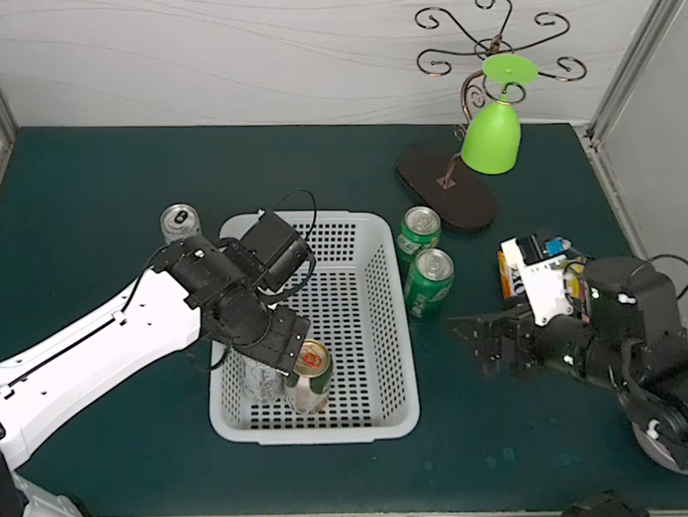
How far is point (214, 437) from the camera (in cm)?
76.6
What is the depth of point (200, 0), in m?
1.043
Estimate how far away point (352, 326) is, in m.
0.972
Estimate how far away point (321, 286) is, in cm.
101.4
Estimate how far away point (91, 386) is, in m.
0.464
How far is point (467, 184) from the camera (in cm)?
116.5
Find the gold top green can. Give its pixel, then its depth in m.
(313, 368), 0.807 m
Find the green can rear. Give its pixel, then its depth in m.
(421, 228), 0.962 m
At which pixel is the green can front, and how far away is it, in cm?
(432, 271), 91.0 cm
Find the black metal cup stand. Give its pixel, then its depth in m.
(460, 190), 1.139 m
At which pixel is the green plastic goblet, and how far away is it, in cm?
(491, 145), 94.0 cm
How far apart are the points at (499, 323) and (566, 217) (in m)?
0.570
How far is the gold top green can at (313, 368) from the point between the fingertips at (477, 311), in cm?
22.5
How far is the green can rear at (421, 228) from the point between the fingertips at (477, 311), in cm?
24.8
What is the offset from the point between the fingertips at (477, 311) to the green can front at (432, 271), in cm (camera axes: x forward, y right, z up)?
18.1, -1.0, 2.3
